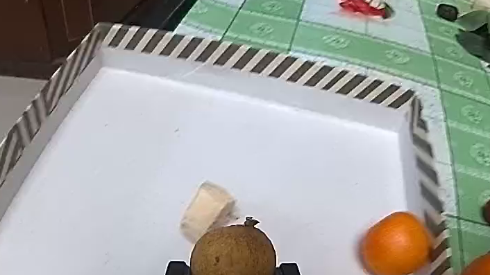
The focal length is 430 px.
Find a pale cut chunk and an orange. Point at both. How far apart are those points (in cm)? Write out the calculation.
Pale cut chunk: pixel (208, 208), depth ~ 19.7 cm
Orange: pixel (395, 244), depth ~ 19.0 cm
Gap across the image ~ 9.0 cm
Depth gap = 19.7 - 19.0 = 0.7 cm
Distance = sqrt(gap across the image**2 + depth gap**2) = sqrt(9.0**2 + 0.7**2) = 9.0 cm
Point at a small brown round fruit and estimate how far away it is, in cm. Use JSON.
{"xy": [234, 264], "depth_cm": 11.2}
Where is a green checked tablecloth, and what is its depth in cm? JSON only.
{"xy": [465, 111], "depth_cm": 31.4}
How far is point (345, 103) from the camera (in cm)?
27.8
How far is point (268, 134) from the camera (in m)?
0.269
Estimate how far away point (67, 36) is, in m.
1.422
